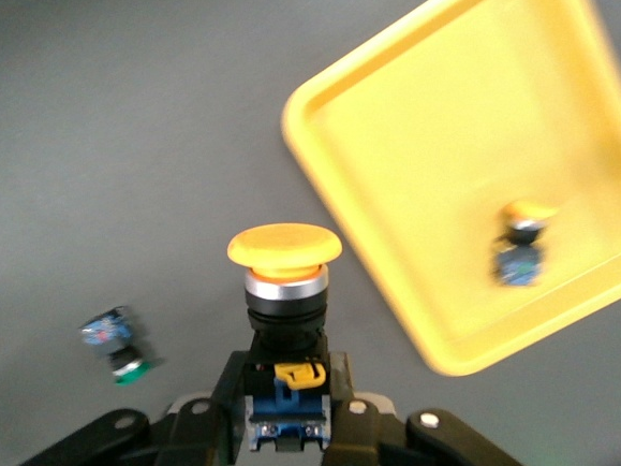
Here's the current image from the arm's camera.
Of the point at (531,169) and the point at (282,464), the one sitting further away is the point at (282,464).
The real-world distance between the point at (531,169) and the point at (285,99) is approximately 24.4 cm.
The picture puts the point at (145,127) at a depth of 39.4 cm.
